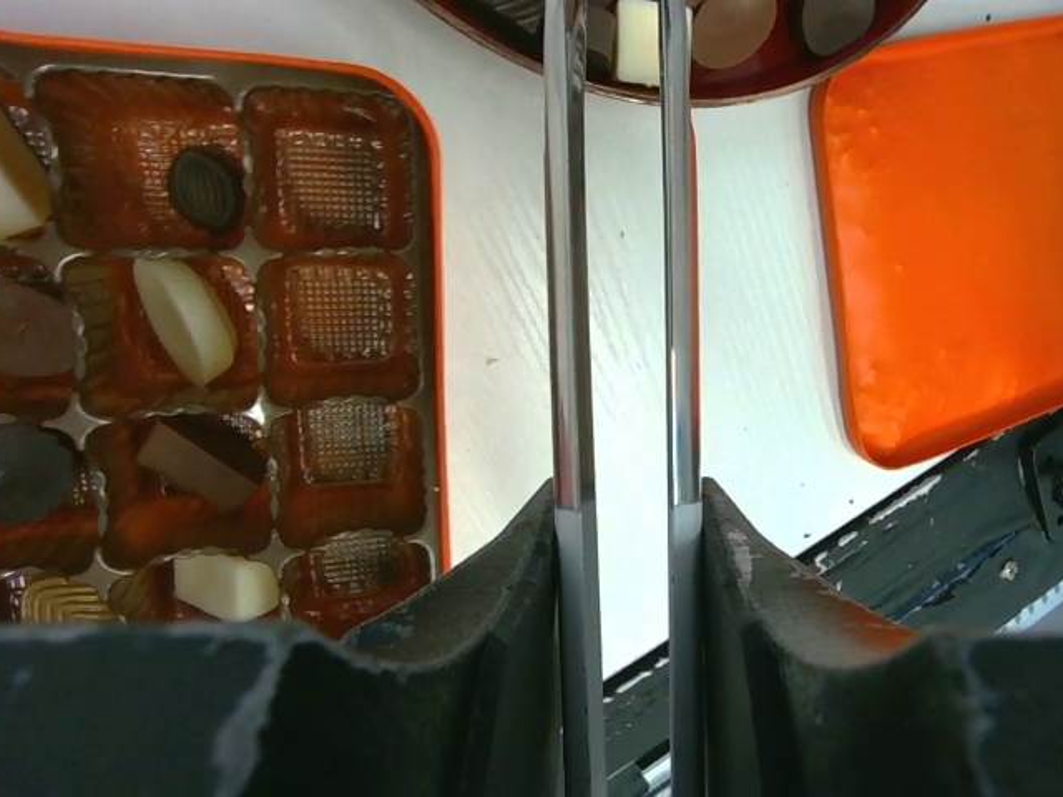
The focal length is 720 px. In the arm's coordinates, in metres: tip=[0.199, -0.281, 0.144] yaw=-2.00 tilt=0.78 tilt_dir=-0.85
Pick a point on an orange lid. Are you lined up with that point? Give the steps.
Orange lid: pixel (974, 125)
Going straight down, the gripper lands at: (500, 390)
Offset right in the picture: about 0.220 m
Offset up in the picture: about 0.110 m
Picture right, in the arm's axes = (cos(yaw), sin(yaw)) = (cos(-2.00), sin(-2.00)) = (-0.416, -0.909)
Picture up, in the arm's axes = (-sin(yaw), cos(yaw)) = (0.909, -0.416)
Move = offset right * picture right + offset up * picture up = 0.220 * (-0.416, -0.909) + 0.110 * (0.909, -0.416) = (0.008, -0.246) m
Goal = tip + move = (0.199, -0.281) + (0.008, -0.246) = (0.207, -0.527) m
Distance to move = sqrt(0.008^2 + (-0.246)^2) = 0.246 m
Lined up (within 0.02 m)? 0.246 >= 0.02, so no
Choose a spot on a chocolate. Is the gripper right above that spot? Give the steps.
Chocolate: pixel (196, 449)
Going straight down, the gripper lands at: (500, 390)
Offset right in the picture: about -0.095 m
Offset up in the picture: about -0.005 m
Picture right, in the arm's axes = (cos(yaw), sin(yaw)) = (cos(-2.00), sin(-2.00)) = (-0.416, -0.909)
Picture up, in the arm's axes = (-sin(yaw), cos(yaw)) = (0.909, -0.416)
Move = offset right * picture right + offset up * picture up = -0.095 * (-0.416, -0.909) + (-0.005) * (0.909, -0.416) = (0.035, 0.088) m
Goal = tip + move = (0.199, -0.281) + (0.035, 0.088) = (0.234, -0.193) m
Distance to move = sqrt(0.035^2 + 0.088^2) = 0.095 m
Lined up (within 0.02 m)? 0.095 >= 0.02, so no
